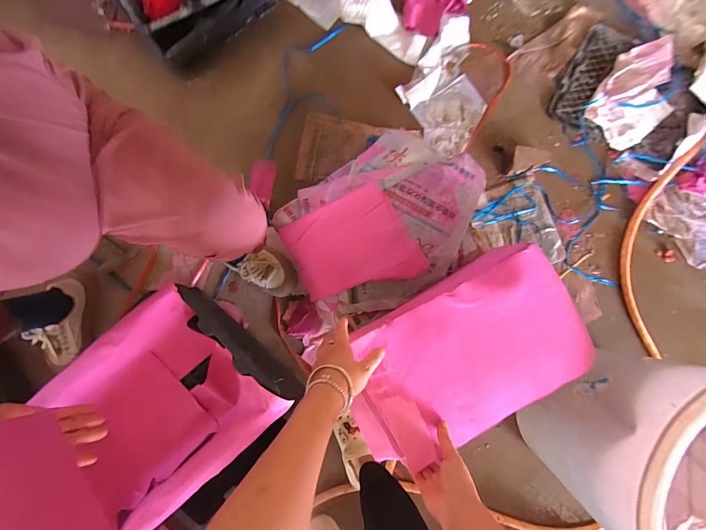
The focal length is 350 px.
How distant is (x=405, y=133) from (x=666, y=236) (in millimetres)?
904

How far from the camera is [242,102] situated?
976 mm

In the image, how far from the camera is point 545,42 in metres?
1.042

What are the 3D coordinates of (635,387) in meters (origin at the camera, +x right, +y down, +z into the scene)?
(0.557, 0.242, 0.692)

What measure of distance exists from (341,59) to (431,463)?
101.0 centimetres

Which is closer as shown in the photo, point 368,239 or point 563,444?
point 368,239

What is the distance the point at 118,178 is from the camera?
536 mm

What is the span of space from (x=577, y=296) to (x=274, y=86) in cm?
106.6

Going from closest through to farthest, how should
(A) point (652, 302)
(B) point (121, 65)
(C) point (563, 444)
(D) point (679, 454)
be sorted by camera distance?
(D) point (679, 454)
(C) point (563, 444)
(B) point (121, 65)
(A) point (652, 302)

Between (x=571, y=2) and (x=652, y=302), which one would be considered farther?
(x=652, y=302)

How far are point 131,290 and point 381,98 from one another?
2.848 feet

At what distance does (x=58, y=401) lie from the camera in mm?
563

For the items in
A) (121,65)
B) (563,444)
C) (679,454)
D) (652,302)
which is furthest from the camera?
(652,302)

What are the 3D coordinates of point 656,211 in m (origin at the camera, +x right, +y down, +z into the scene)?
(0.905, -0.159, 1.043)

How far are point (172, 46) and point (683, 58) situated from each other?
1.405 m

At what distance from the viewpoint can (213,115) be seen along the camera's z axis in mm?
969

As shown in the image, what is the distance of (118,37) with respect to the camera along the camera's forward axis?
0.973 metres

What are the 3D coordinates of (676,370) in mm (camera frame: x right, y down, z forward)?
(628, 206, 681)

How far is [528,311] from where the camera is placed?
58.9 cm

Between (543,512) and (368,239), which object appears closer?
(368,239)

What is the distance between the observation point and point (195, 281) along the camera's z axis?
956 mm

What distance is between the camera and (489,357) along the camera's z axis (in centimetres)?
58.3

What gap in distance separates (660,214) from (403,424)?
41.25 inches
